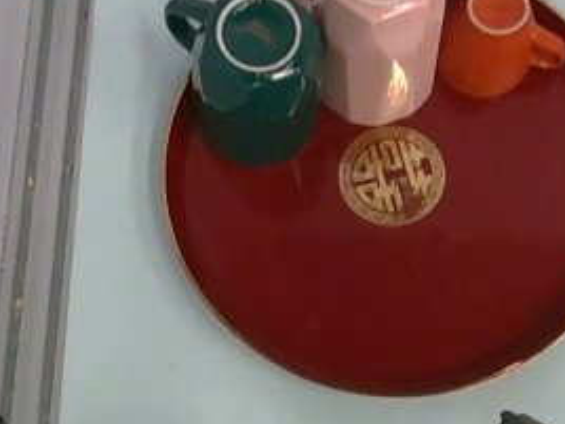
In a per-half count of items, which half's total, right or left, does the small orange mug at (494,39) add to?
right

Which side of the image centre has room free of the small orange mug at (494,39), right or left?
left

